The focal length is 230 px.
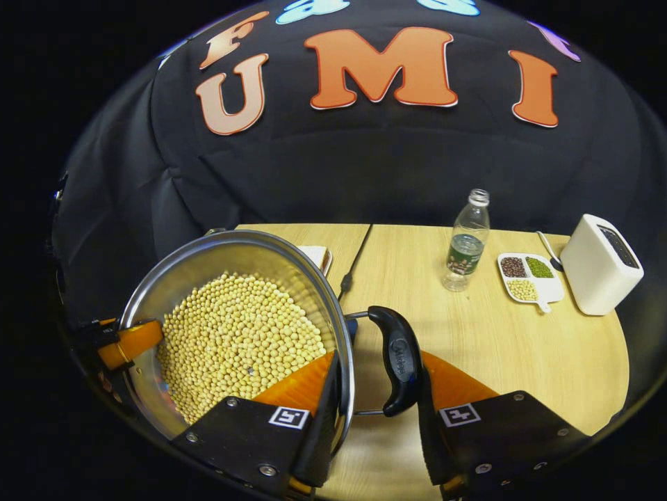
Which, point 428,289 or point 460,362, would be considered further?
point 428,289

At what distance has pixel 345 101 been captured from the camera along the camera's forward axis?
44.9 centimetres

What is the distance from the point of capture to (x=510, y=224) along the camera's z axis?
55.7 cm

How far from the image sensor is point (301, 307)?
0.203 m

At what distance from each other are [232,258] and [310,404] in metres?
0.191

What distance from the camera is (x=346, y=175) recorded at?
0.622 meters

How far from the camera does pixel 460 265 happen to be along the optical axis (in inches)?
13.67

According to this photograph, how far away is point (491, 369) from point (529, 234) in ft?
1.586

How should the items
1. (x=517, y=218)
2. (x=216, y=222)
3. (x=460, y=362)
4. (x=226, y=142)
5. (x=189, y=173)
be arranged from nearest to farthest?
(x=460, y=362), (x=517, y=218), (x=226, y=142), (x=189, y=173), (x=216, y=222)

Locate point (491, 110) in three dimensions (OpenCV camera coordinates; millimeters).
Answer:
(365, -405, 339)

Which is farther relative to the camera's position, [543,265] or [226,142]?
[226,142]

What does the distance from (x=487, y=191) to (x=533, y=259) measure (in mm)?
266

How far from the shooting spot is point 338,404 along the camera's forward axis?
0.094 m

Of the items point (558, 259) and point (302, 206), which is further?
point (302, 206)

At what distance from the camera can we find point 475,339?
0.303m

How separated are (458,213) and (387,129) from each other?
35.9 centimetres

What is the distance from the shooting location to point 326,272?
0.513 m

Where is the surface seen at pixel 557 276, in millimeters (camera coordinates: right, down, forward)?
(502, 66, 311)

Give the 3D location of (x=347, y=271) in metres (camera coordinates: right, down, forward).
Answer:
(0.030, 0.055, 0.506)

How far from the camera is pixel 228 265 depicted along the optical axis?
23.3 centimetres

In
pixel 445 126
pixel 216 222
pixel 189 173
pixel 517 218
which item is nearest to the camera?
pixel 445 126

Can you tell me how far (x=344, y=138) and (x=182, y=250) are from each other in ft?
1.665

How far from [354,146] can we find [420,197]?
0.253 m
